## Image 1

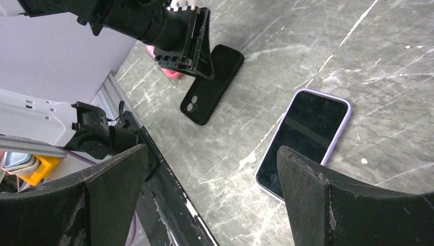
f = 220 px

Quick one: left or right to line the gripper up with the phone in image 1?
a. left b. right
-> b
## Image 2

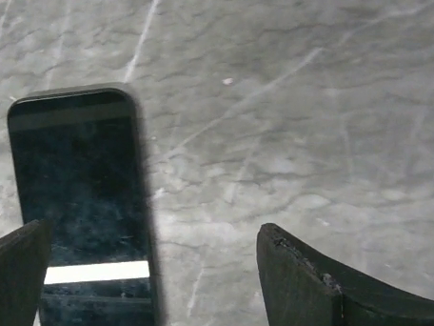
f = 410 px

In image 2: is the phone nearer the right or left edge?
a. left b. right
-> a
